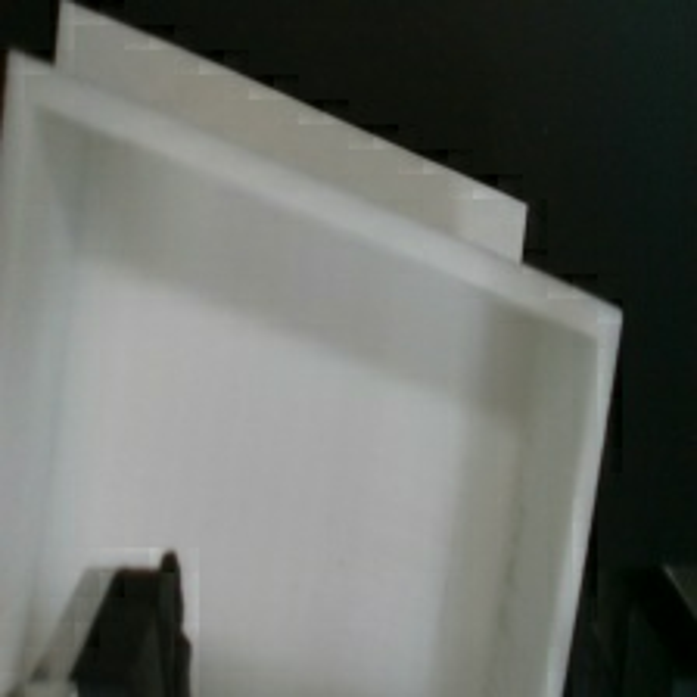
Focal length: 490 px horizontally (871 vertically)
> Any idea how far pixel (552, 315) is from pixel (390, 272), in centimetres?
3.7 cm
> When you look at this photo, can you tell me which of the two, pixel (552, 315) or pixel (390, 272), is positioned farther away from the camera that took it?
pixel (390, 272)
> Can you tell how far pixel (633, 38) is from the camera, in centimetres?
22.0 cm
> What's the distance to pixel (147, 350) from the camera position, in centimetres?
11.4 cm
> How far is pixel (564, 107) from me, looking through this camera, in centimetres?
21.7 cm
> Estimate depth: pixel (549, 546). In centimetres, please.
10.6 cm
